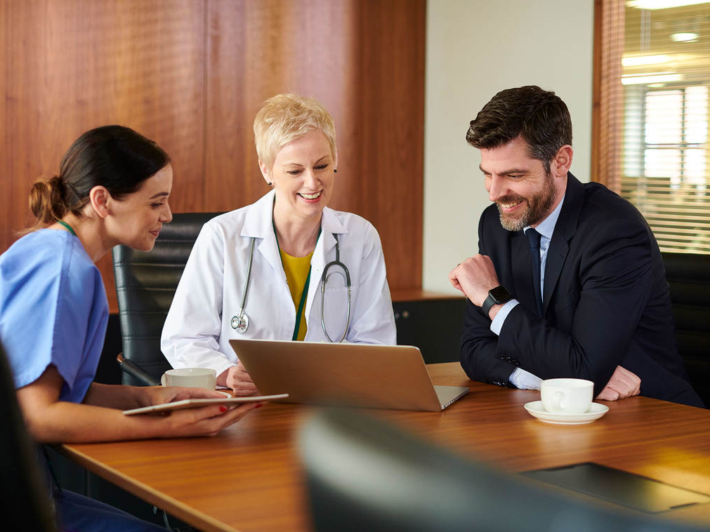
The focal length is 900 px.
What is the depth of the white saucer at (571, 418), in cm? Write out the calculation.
Edges: (524, 408), (608, 410)
True size ~ 15.5 cm
Size in pixels = sqrt((608 - 524)**2 + (410 - 408)**2) = 84 px
Distance from the camera = focal length * true size / size in pixels = 900 * 15.5 / 84 = 166.1 cm
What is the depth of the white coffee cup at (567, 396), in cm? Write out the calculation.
Edges: (540, 396), (593, 396)
True size ~ 9.7 cm
Size in pixels = 593 - 540 = 53 px
Distance from the camera = focal length * true size / size in pixels = 900 * 9.7 / 53 = 164.7 cm
